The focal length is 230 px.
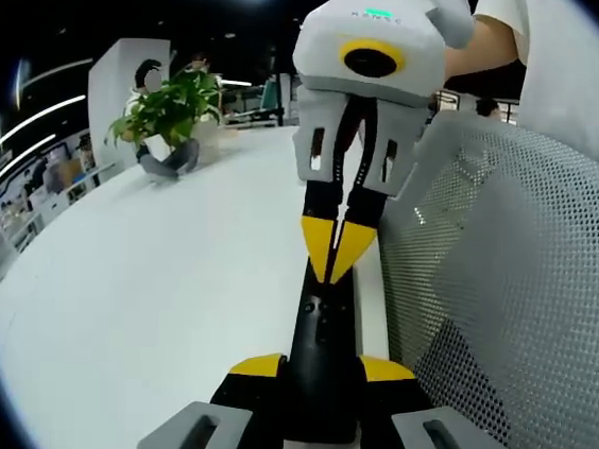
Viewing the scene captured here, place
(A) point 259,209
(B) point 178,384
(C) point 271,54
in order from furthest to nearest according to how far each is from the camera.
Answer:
1. (C) point 271,54
2. (A) point 259,209
3. (B) point 178,384

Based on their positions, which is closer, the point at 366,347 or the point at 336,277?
the point at 366,347

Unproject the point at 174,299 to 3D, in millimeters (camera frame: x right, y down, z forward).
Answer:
(-111, 62, 167)

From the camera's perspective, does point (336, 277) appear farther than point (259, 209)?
No

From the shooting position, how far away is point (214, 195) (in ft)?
1.20

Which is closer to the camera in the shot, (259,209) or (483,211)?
(483,211)

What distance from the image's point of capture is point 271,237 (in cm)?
24.0

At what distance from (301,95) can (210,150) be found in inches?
22.35

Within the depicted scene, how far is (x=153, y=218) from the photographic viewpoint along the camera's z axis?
0.31 m

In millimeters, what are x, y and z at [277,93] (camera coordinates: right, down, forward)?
(-184, -973, 1467)

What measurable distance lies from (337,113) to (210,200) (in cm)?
28.3

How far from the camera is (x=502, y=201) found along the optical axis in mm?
106

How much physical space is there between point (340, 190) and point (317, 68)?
0.247ft

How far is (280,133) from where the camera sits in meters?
1.07

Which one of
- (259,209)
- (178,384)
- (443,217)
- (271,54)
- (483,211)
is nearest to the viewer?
(178,384)

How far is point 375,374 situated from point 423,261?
120mm

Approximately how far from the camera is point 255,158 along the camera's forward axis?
58.0cm

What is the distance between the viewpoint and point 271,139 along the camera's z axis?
0.89m

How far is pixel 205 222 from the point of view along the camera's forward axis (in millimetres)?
283

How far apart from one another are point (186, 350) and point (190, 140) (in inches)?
22.04

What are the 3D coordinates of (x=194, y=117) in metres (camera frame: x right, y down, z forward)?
(-0.293, -0.297, 0.520)

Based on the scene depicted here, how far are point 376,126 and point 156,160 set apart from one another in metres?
0.51

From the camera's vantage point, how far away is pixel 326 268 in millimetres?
148
